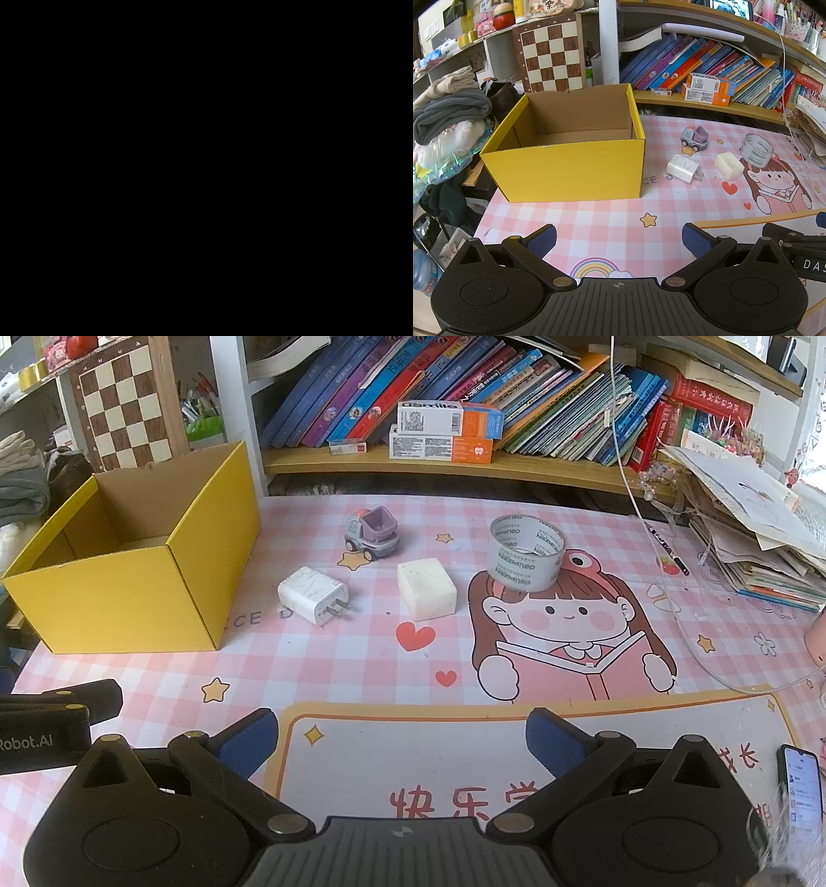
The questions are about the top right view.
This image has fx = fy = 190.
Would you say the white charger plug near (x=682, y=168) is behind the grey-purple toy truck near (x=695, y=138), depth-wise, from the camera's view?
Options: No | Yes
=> No
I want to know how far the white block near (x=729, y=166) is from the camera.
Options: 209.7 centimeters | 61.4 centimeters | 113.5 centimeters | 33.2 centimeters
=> 33.2 centimeters
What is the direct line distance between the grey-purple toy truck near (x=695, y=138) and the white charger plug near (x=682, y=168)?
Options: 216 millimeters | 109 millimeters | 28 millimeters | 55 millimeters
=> 109 millimeters
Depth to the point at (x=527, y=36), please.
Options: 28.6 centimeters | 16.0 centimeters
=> 28.6 centimeters
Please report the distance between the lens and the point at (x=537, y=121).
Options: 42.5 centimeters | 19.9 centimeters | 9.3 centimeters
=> 42.5 centimeters
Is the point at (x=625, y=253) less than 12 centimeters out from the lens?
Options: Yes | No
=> No
